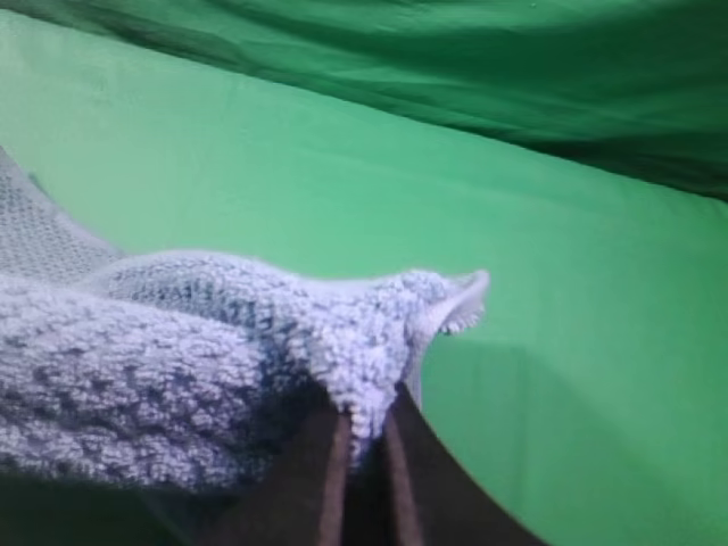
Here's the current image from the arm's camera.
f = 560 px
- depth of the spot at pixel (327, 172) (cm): 47
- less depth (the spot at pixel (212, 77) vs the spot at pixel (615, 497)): spot at pixel (615, 497)
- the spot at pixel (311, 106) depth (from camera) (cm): 49
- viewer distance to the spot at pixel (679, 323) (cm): 44
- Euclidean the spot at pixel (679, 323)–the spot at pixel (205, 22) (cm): 47
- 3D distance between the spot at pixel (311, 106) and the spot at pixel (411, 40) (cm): 10
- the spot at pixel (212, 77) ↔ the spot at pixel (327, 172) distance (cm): 14
